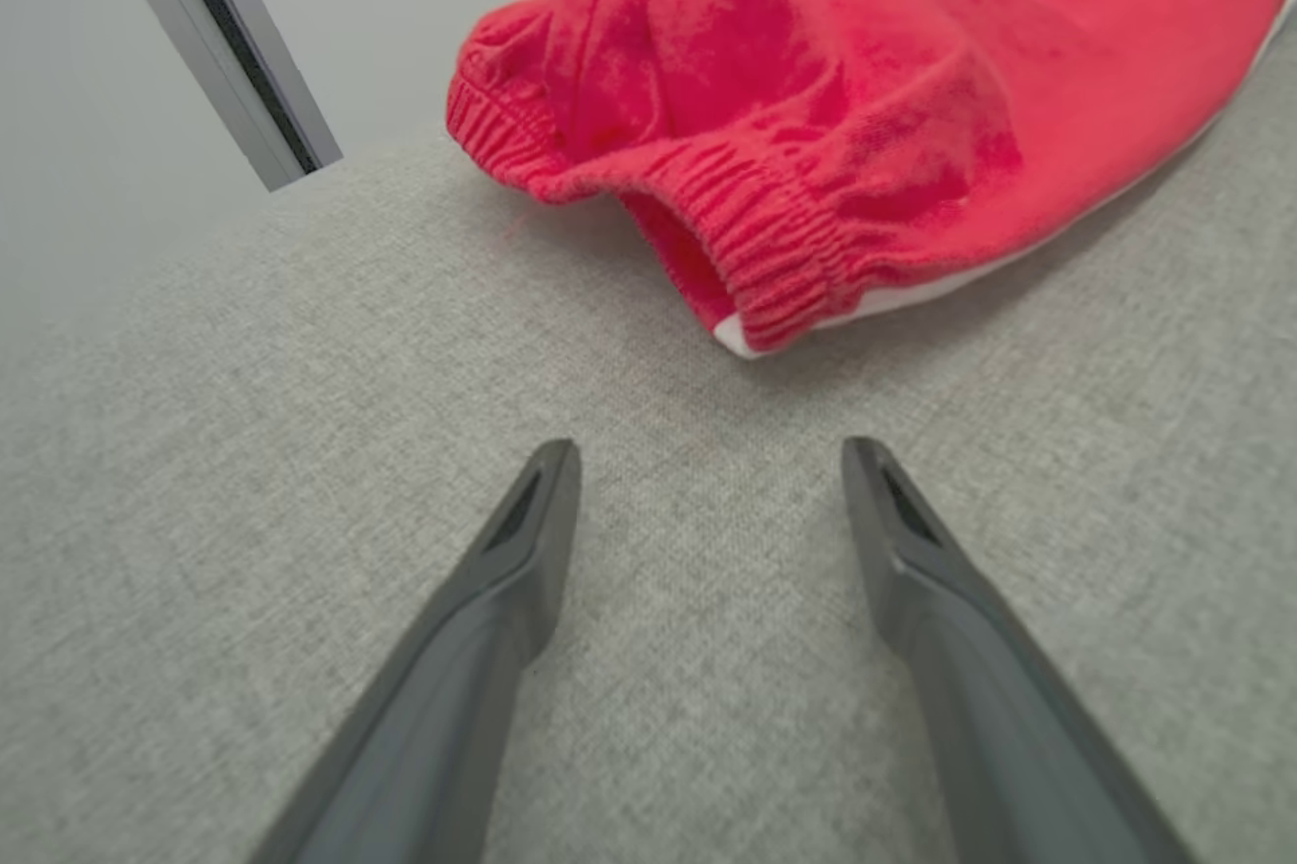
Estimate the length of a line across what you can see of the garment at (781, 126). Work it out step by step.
True size ≈ 18.2 cm
Opposite edges: (449, 126), (1203, 126)
Size in the image = 1203 - 449 = 754 px
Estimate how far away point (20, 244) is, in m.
0.410
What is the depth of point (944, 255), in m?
0.115
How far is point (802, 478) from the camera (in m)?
0.109
